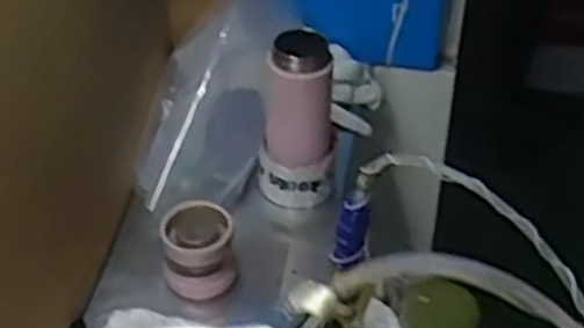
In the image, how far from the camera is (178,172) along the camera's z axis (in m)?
0.958

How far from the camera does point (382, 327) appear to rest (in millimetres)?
885

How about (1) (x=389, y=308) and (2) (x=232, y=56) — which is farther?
(2) (x=232, y=56)

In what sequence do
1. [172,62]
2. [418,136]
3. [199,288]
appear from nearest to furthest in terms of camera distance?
[199,288]
[172,62]
[418,136]

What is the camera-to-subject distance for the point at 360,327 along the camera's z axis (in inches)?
34.73

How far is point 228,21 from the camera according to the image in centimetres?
105.3

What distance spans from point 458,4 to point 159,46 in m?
0.400

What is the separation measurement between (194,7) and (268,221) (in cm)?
26.4

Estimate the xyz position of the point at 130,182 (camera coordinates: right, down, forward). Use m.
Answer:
(-0.171, 0.019, 0.939)

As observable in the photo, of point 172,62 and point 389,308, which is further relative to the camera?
point 172,62

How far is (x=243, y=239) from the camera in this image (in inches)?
34.91

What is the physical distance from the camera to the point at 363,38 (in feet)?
3.584

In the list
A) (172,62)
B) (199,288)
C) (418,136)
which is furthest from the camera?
(418,136)

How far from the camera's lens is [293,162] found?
90.6 cm

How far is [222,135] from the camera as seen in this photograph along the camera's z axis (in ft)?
3.160

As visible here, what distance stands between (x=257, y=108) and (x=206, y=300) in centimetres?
24.8

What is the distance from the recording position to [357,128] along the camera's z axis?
3.455 ft

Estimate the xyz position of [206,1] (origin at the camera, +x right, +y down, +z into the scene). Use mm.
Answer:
(-100, -189, 1024)

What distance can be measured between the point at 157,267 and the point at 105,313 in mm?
75

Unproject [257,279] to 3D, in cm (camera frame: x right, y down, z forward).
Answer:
(-3.4, 11.4, 87.7)

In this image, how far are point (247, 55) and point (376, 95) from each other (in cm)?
17.1

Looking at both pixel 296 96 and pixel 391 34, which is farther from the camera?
pixel 391 34

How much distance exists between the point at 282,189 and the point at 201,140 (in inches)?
4.03
